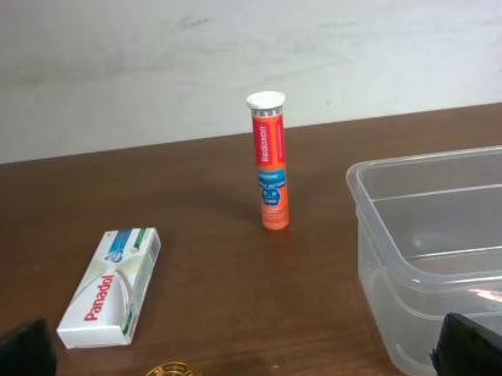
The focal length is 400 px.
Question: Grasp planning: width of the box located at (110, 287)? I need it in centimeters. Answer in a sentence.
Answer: A gripper closing on the box located at (110, 287) needs an opening of about 5.5 cm.

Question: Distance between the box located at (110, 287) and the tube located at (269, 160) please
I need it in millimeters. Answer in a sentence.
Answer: The distance separating the box located at (110, 287) and the tube located at (269, 160) is roughly 174 mm.

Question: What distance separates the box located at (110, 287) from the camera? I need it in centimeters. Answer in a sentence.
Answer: The z-distance from the camera to the box located at (110, 287) is 32.2 cm.

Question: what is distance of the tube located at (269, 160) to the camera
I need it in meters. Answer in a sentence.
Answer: Seen from the camera, the tube located at (269, 160) lies at a depth of 0.363 m.

